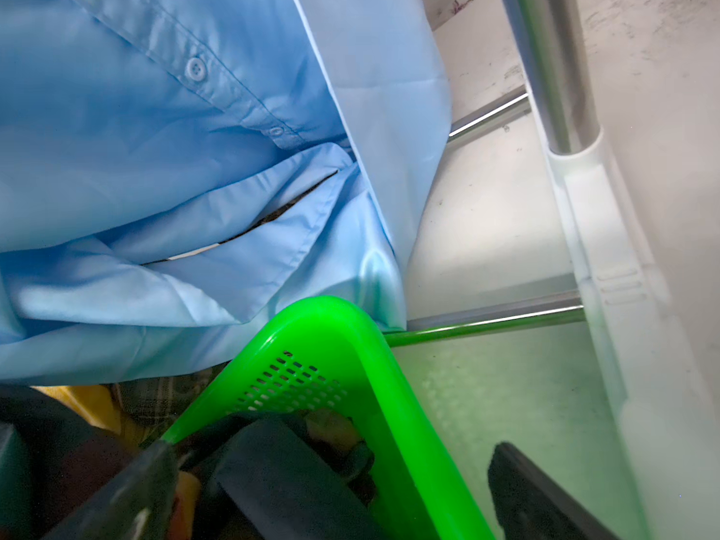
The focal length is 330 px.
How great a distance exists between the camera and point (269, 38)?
203 mm

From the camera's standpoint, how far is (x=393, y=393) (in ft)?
0.452

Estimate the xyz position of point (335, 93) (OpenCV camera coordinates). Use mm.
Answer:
(-14, -89, 176)

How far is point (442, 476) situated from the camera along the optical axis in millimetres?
117

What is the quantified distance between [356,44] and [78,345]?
0.746 ft

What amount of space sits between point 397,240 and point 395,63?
0.110 metres

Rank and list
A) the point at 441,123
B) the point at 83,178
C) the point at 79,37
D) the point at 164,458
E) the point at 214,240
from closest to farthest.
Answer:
the point at 164,458, the point at 79,37, the point at 83,178, the point at 214,240, the point at 441,123

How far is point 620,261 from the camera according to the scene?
0.164m

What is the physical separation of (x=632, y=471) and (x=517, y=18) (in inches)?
6.66

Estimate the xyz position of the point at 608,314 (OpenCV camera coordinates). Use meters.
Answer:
(0.110, 0.019, 0.158)

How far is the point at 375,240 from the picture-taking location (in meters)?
0.225

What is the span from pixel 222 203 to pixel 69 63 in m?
0.109

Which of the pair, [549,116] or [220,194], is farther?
[220,194]

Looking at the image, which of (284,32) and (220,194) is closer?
(284,32)

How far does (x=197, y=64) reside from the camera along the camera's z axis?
183 millimetres

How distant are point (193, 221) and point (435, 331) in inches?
7.16

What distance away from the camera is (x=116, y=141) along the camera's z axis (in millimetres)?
184

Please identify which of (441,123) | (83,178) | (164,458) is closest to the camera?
(164,458)

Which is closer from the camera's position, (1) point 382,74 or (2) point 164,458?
(2) point 164,458

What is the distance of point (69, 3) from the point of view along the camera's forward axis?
140 millimetres

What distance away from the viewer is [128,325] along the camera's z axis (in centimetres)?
18.8

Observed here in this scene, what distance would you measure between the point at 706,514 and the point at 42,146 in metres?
0.315

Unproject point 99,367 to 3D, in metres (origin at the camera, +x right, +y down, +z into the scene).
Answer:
(-0.159, 0.055, 0.183)
